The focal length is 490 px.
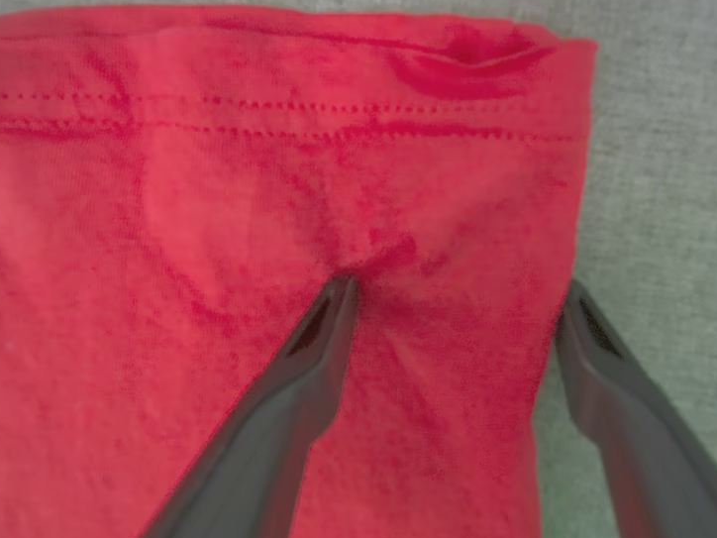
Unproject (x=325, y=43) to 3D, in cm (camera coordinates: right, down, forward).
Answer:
(-0.7, -4.9, 10.7)

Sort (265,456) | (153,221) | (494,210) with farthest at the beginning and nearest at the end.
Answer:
1. (153,221)
2. (494,210)
3. (265,456)

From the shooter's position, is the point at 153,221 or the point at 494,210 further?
the point at 153,221

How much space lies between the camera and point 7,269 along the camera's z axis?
0.129 metres

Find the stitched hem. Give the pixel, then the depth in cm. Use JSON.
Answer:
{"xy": [207, 109], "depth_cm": 11.5}

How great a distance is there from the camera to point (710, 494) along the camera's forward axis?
0.183ft

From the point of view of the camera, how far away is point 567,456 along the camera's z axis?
114mm

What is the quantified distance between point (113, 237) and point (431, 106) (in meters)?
0.083

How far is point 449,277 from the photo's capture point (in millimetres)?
104

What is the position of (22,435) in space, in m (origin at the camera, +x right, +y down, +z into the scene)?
(-0.079, 0.040, 0.127)

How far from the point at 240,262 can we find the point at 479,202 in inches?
2.18

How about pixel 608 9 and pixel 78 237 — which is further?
pixel 78 237

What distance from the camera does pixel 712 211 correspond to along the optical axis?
0.102 m

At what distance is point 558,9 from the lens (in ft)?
0.338

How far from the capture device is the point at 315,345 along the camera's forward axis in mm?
88

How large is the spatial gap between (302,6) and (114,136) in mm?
54

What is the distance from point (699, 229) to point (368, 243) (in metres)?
0.079

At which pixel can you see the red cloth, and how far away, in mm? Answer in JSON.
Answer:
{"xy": [109, 208], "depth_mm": 126}

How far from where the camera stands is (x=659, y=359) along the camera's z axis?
109mm
